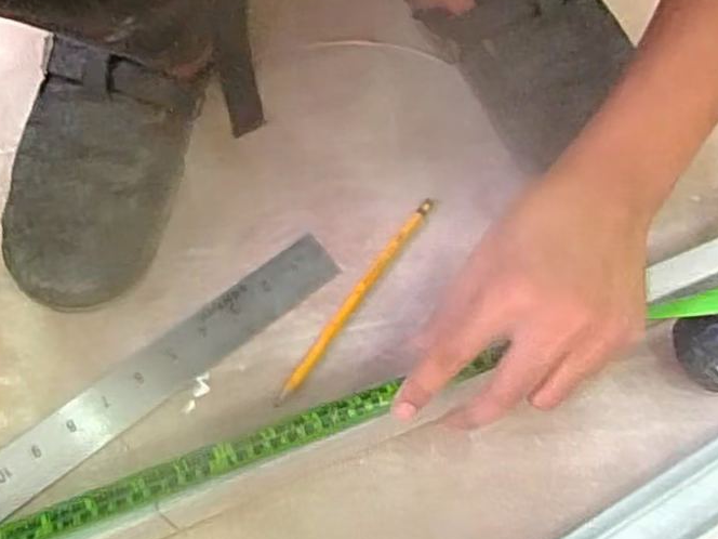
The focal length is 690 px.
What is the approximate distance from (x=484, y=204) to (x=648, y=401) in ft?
0.549

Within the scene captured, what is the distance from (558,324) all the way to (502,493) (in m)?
0.146

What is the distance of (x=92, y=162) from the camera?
449 mm

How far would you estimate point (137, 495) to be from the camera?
36.9 cm

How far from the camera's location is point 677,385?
440 mm

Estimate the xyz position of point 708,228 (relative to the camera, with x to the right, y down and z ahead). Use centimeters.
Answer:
(24.1, -2.8, 47.7)

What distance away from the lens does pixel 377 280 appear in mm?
465

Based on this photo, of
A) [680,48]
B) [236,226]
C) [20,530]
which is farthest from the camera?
[236,226]

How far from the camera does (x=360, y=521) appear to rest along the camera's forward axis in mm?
414

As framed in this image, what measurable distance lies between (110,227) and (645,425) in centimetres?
36.2

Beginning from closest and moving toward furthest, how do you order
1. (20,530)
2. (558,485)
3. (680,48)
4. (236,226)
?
(680,48) → (20,530) → (558,485) → (236,226)

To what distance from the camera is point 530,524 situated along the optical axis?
413 millimetres

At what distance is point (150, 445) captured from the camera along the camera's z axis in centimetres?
43.1

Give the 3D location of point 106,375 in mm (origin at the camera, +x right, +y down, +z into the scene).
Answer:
(-165, 69, 447)

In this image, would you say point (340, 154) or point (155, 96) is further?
point (340, 154)

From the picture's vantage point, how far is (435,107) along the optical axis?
518 mm

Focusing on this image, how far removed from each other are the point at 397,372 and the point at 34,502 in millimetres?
238

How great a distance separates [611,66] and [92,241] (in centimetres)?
36.1

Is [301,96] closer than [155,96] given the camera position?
No

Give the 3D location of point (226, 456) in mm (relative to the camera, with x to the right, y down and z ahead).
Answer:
(-73, 102, 374)

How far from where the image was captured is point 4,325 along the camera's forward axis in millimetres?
464

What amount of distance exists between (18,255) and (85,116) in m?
0.101

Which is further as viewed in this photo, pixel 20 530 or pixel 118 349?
pixel 118 349
